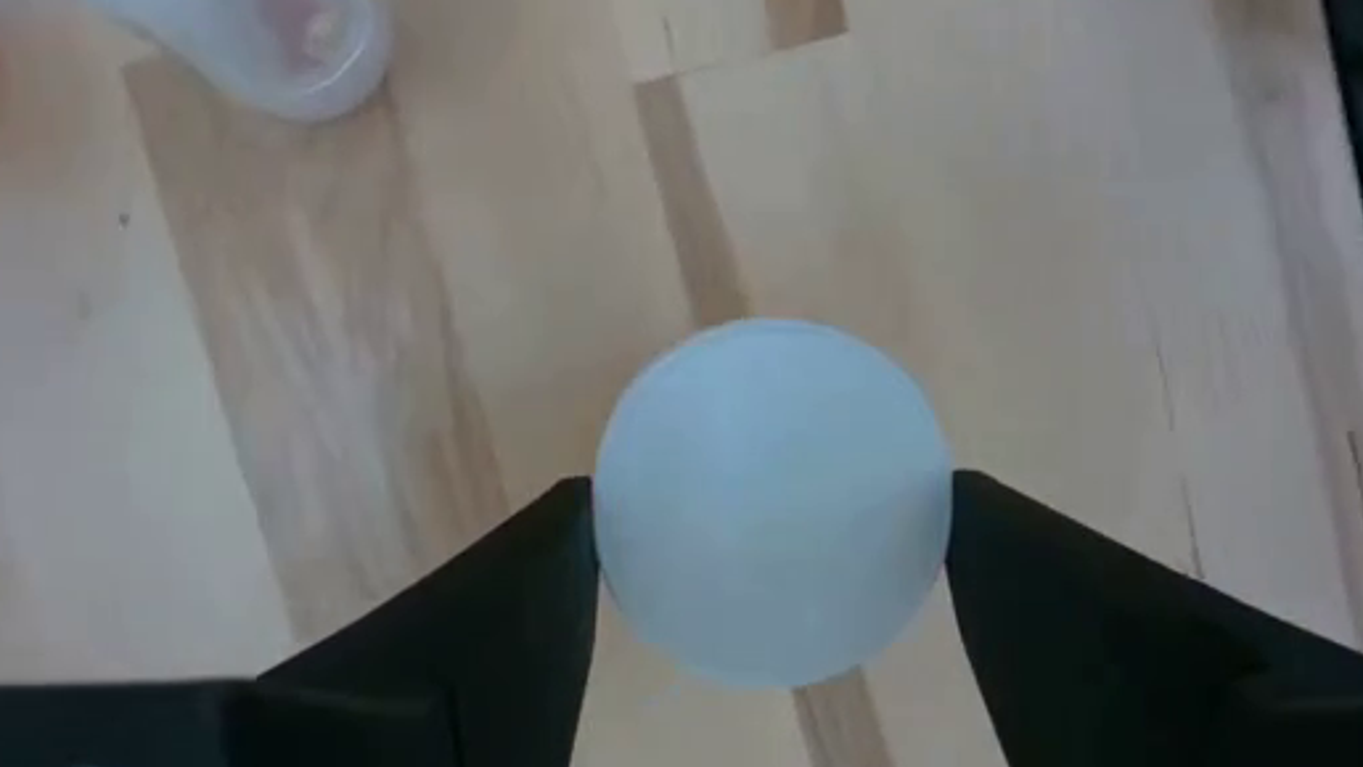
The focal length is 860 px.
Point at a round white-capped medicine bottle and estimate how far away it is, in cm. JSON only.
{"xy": [771, 498], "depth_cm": 9.9}
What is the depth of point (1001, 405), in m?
0.176
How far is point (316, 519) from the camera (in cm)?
16.5
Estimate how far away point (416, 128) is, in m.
0.162
